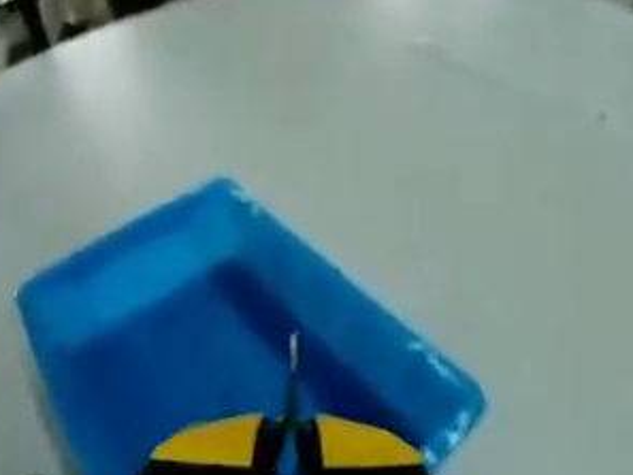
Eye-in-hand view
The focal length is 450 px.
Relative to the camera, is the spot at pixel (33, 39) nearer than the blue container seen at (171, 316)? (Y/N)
N
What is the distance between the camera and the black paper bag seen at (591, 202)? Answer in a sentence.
I can't see the black paper bag here.
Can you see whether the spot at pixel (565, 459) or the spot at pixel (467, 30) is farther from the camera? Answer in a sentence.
It's the spot at pixel (467, 30).
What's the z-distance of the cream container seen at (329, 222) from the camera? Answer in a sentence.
I don't see the cream container anywhere in the frame.
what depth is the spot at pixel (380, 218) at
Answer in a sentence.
That's 28.0 centimetres.
